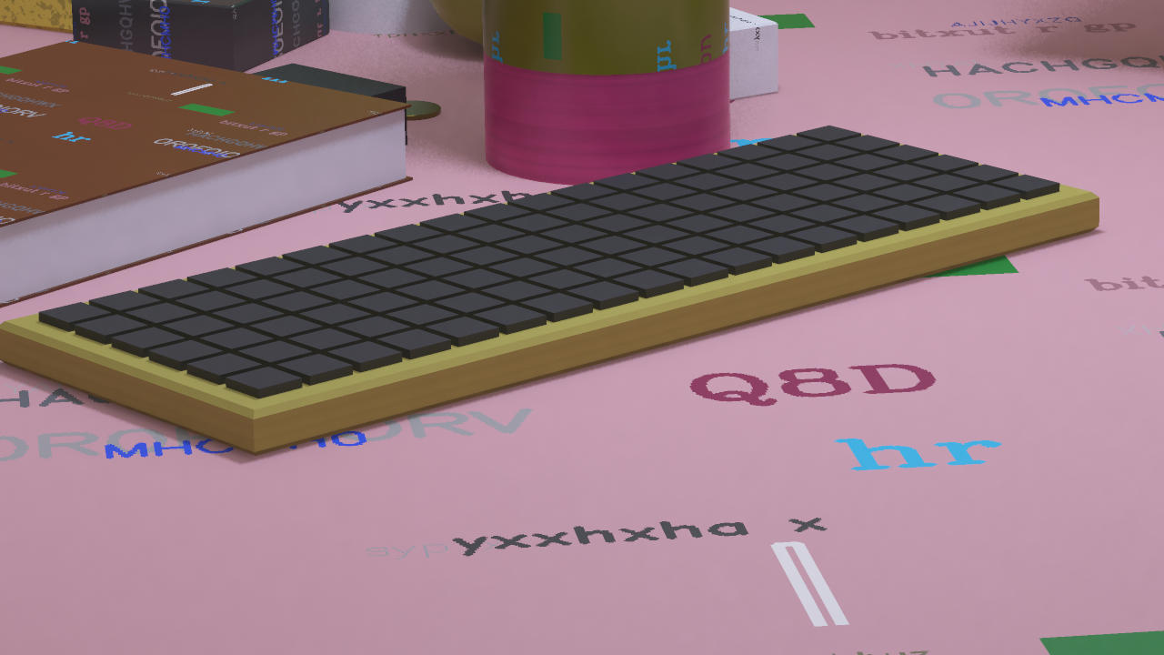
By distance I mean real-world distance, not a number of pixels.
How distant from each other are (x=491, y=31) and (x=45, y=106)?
0.159 metres

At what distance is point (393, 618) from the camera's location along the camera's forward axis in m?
1.271

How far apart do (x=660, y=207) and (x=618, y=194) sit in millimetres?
23

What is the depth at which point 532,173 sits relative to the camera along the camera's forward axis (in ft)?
5.585

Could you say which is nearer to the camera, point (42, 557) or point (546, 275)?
point (42, 557)

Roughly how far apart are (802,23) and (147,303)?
1.651 ft

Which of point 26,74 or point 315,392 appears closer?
point 315,392

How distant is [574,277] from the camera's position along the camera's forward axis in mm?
1520

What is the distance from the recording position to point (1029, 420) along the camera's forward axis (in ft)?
4.686

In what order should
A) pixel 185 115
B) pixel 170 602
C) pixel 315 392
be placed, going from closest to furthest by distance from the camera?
pixel 170 602, pixel 315 392, pixel 185 115

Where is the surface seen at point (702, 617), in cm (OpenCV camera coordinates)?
(3.2, 7.6, 126.9)

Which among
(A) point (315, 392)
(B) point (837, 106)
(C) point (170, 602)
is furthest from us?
(B) point (837, 106)

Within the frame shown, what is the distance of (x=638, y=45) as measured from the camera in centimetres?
168.1

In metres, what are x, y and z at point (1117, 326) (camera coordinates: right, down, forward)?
(0.168, 0.000, 1.521)

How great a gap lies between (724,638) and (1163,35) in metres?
0.709

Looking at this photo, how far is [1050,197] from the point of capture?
5.307 ft

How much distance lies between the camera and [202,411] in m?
1.418

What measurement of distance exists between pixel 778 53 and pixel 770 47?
0.070m

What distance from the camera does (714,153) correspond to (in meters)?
1.713

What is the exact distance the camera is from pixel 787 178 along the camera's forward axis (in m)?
1.634

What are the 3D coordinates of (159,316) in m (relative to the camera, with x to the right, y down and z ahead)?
(-0.130, -0.003, 1.485)

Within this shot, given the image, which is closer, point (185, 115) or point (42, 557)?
point (42, 557)

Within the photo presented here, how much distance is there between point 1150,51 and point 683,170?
0.304m
